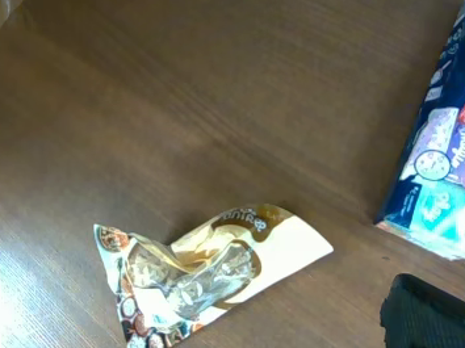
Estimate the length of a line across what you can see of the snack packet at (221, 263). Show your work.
True size ≈ 19.9 cm
Edges: (116, 295), (320, 235)
Size in pixels = √((320 - 116)² + (295 - 235)²) = 213 px
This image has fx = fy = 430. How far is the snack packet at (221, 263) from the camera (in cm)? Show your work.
Depth = focal length × true size / size in pixels = 430 × 19.9 / 213 = 40.2 cm
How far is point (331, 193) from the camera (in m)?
0.428
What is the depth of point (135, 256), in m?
0.403
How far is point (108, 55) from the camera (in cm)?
53.7
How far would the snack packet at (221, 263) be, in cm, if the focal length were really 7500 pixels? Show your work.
Depth = focal length × true size / size in pixels = 7500 × 19.9 / 213 = 700.7 cm
